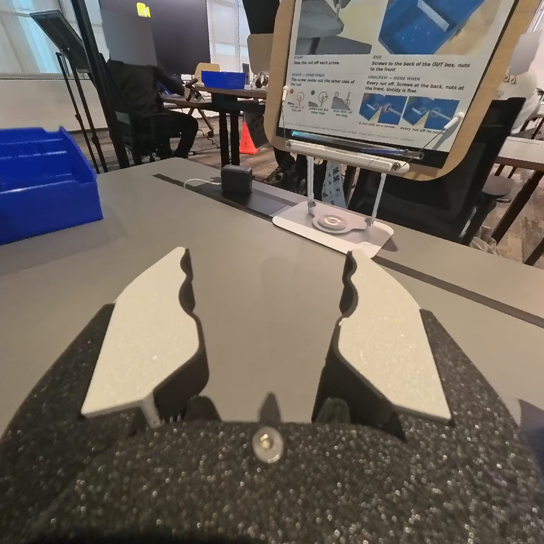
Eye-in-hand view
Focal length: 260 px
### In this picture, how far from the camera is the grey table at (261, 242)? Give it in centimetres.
Estimated at 49.1cm.

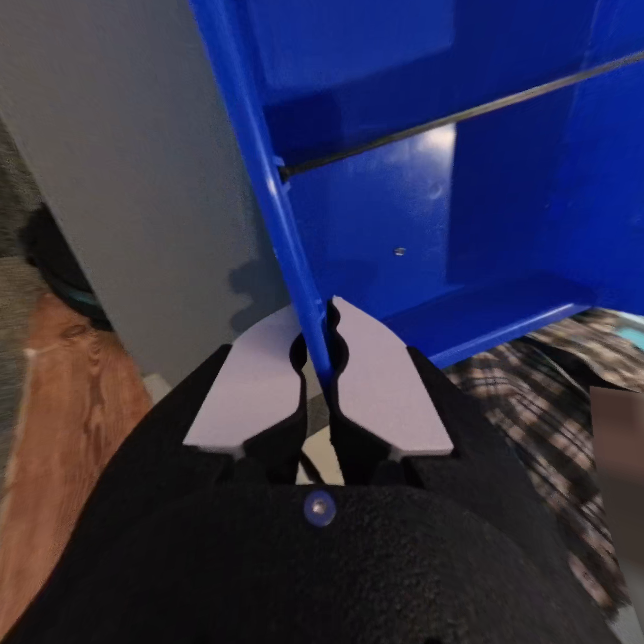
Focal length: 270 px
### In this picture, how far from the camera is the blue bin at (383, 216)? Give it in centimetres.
Estimated at 16.7cm.

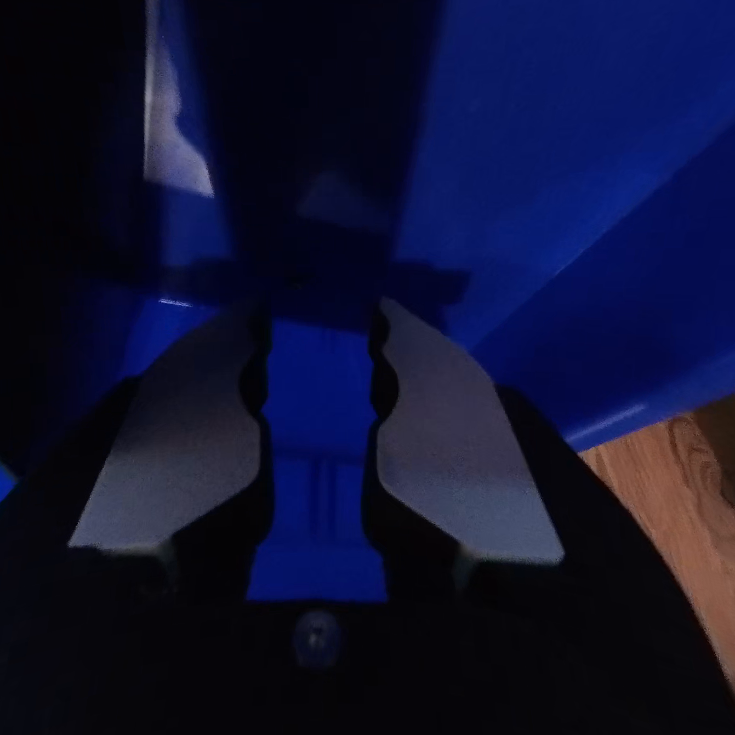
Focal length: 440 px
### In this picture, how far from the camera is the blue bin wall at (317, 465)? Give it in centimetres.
Estimated at 15.2cm.

